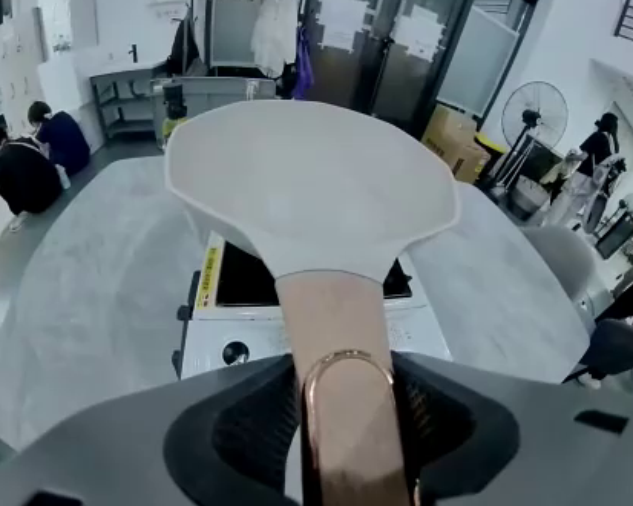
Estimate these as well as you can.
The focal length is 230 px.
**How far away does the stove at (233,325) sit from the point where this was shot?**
8.0 inches

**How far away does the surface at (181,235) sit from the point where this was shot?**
14.5 inches

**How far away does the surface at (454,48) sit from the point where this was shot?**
72.2 inches

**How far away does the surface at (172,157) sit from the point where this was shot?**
6.0 inches

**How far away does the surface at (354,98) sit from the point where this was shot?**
93.2 inches

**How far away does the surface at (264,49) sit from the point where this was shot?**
67.2 inches

